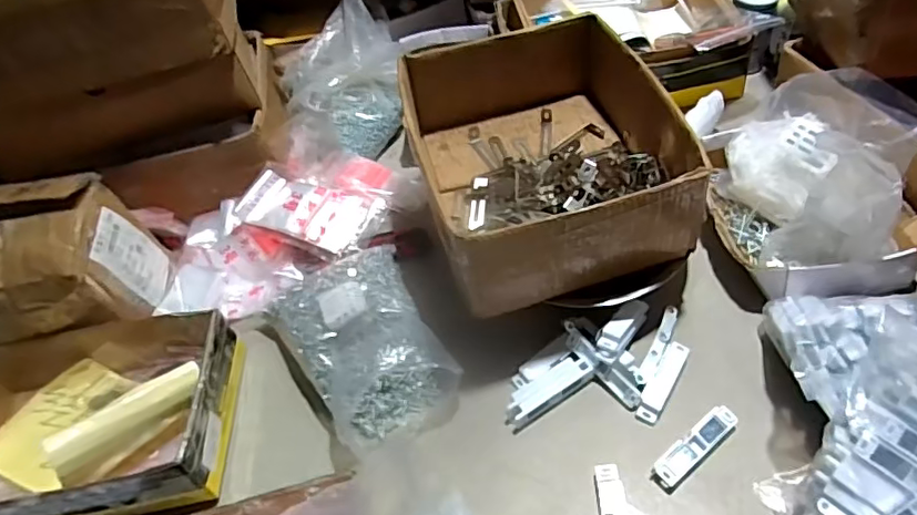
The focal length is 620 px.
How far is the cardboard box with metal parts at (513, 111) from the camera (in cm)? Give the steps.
Opposite edges: (431, 231), (706, 158)
Real size ≈ 31.4 cm
Size in pixels = √((706 − 431)² + (231 − 158)²) = 285 px
Depth = focal length × real size / size in pixels = 620 × 31.4 / 285 = 68.3 cm
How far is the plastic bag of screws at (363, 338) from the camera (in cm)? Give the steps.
Opposite edges: (327, 263), (423, 430)
Real size ≈ 20.2 cm
Size in pixels = √((423 − 327)² + (430 − 263)²) = 193 px
Depth = focal length × real size / size in pixels = 620 × 20.2 / 193 = 64.9 cm
